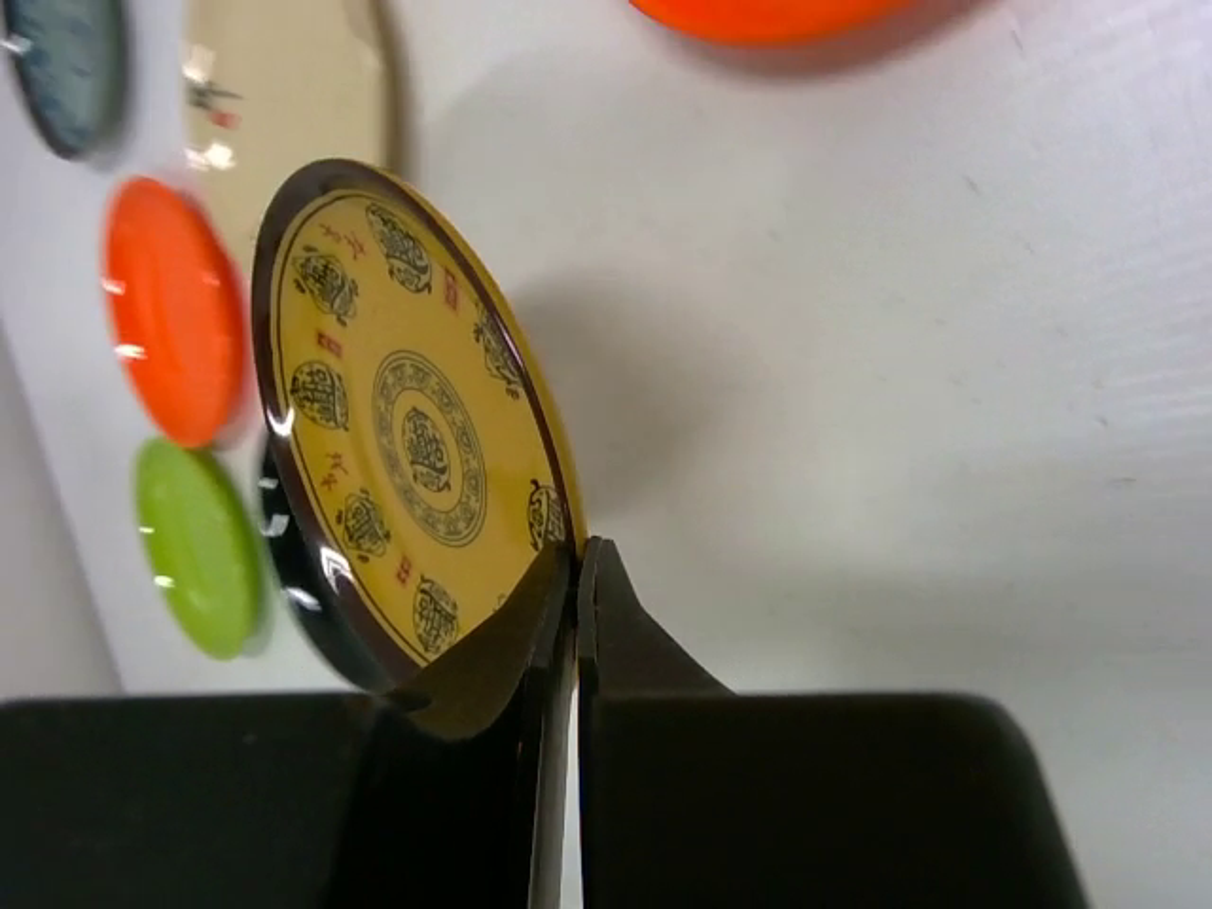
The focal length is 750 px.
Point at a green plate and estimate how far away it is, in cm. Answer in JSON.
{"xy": [199, 544], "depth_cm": 49.0}
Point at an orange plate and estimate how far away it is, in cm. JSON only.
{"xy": [175, 298], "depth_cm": 41.7}
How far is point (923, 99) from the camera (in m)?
0.175
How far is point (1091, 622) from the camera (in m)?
0.179
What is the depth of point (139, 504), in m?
0.517
